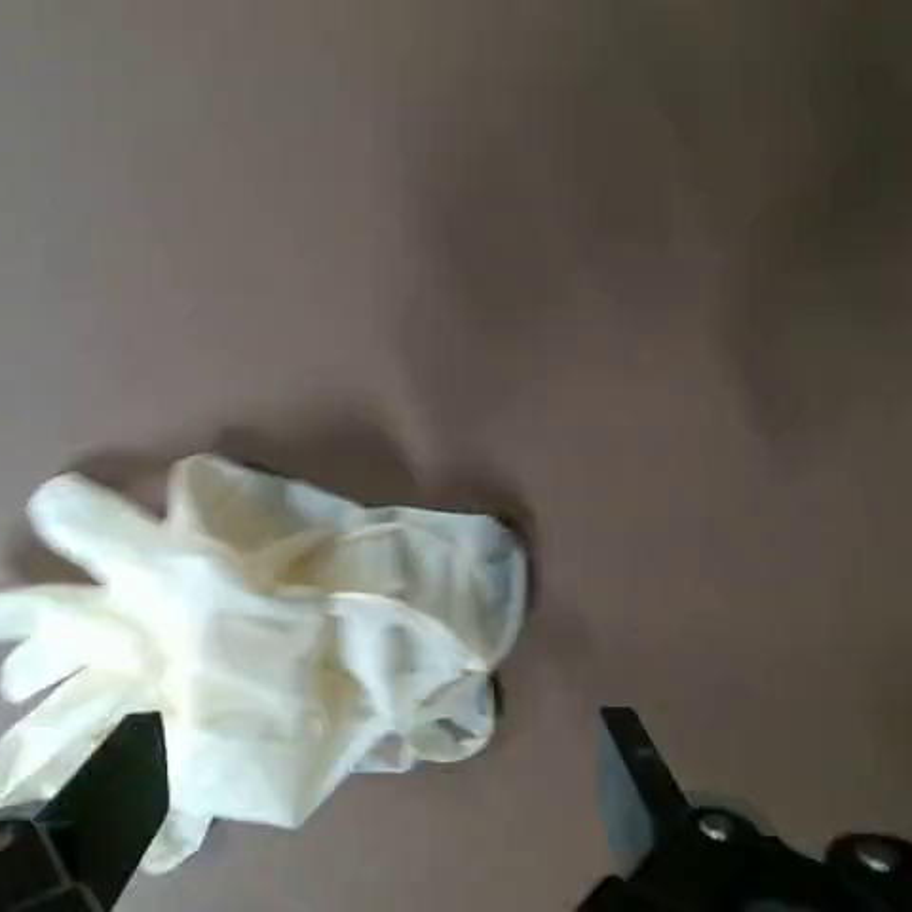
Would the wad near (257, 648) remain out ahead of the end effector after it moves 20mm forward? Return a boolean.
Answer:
true
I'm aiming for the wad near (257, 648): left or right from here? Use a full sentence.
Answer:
The wad near (257, 648) lies to the gripper's left.
